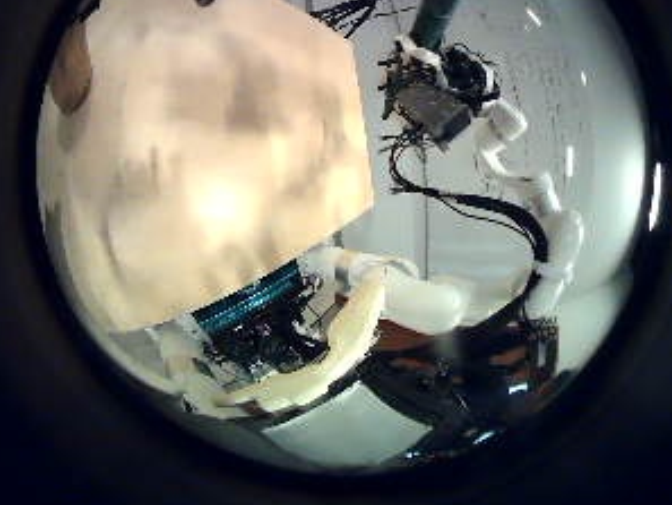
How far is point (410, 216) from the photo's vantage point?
1.159 meters

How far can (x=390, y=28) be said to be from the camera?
0.390 m

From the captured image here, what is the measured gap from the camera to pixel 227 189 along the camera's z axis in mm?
291

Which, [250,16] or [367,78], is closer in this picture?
[250,16]

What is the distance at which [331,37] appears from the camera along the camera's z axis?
10.74 inches

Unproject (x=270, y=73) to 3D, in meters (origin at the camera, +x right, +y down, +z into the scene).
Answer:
(-0.173, -0.382, 0.231)

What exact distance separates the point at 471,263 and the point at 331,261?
111.5 cm

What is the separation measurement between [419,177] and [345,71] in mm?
805

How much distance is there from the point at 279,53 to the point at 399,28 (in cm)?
101.3

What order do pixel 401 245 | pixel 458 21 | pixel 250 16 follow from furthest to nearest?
pixel 401 245 > pixel 458 21 > pixel 250 16

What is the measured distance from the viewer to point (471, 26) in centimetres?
15.7

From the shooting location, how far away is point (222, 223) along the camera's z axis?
0.310m

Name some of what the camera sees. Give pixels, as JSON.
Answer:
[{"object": "worktop", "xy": [186, 137]}]

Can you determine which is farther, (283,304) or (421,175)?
(421,175)

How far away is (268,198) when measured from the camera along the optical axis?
367 mm

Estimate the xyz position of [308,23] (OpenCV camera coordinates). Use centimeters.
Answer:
(-11.2, -66.7, 19.5)

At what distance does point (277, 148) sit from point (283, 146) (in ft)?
0.071

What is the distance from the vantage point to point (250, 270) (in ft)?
1.275
